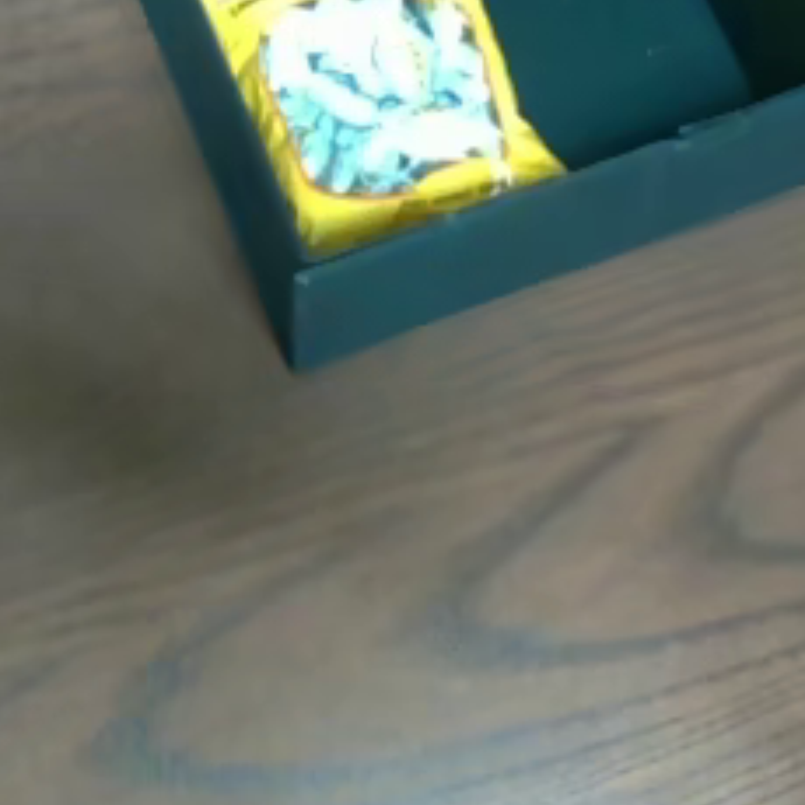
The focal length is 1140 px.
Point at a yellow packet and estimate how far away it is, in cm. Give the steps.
Position in the image: (341, 8)
Endpoints: (249, 104), (481, 6)
Apparent size = √((481 − 249)² + (104 − 6)²) = 252 px
True size ≈ 8.6 cm
Depth = focal length × true size ÷ apparent size = 1140 × 8.6 ÷ 252 = 38.9 cm
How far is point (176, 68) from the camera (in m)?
0.397
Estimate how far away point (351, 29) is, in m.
0.372
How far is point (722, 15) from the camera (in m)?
0.416
